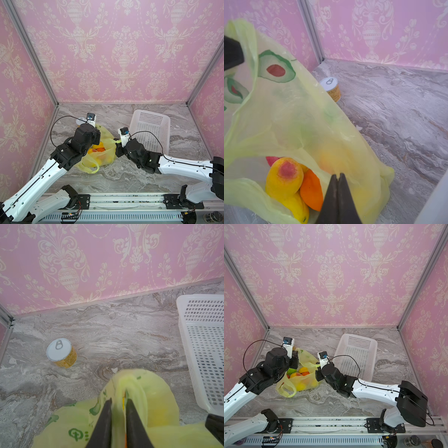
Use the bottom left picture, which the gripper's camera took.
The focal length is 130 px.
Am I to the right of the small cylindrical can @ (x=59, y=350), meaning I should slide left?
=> yep
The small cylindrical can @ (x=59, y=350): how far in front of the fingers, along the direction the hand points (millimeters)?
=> Approximately 264 mm.
